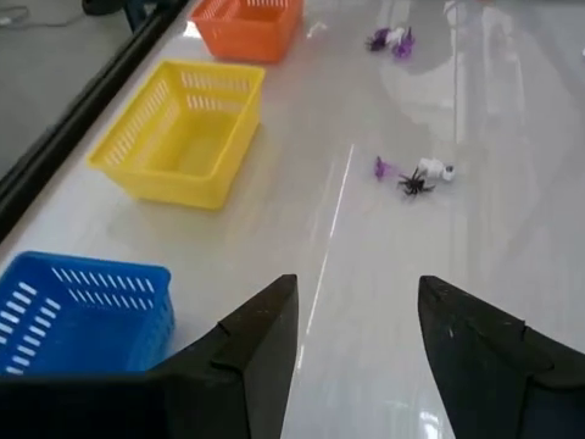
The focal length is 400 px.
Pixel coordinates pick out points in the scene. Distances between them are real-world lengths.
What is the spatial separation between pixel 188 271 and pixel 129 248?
0.199 ft

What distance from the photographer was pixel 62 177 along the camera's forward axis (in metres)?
0.411

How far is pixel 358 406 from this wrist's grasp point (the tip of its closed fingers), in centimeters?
18.5

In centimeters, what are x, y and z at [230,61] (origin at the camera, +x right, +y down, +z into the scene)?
(-7.6, -19.8, 50.4)

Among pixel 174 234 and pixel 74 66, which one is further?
pixel 74 66

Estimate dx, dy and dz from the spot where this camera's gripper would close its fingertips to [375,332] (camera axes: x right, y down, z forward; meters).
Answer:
(0.043, 0.063, 0.178)

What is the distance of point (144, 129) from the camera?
15.62 inches

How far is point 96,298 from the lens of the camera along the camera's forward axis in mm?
309

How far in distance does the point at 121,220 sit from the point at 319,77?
0.894ft

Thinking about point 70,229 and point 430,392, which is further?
point 70,229

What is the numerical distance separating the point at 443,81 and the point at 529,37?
15.5 centimetres

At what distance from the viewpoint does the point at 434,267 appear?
31.0 centimetres

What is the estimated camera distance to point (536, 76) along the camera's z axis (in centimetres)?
43.7

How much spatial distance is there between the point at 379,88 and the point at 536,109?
0.172m

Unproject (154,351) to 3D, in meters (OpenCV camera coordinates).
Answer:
(-0.091, 0.088, 0.269)

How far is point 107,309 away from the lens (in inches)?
12.45

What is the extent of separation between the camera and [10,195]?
0.381 meters

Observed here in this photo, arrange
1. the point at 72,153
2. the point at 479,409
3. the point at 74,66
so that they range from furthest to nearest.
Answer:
the point at 74,66 → the point at 72,153 → the point at 479,409

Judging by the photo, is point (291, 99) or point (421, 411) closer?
point (421, 411)

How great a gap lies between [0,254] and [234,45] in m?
0.326

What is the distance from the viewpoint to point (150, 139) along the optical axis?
0.404 meters

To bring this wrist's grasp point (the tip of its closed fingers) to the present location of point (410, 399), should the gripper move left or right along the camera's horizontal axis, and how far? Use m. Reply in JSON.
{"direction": "right", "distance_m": 0.060}

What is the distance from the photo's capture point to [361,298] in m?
0.303

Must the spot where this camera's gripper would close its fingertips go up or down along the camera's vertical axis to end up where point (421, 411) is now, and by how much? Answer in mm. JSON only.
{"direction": "down", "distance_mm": 107}

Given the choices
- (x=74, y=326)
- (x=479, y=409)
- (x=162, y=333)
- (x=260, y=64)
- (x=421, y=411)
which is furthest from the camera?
(x=260, y=64)

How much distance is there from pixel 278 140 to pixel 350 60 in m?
0.161

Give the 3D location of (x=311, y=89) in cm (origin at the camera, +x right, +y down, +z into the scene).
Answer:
(2.3, -15.0, 45.8)
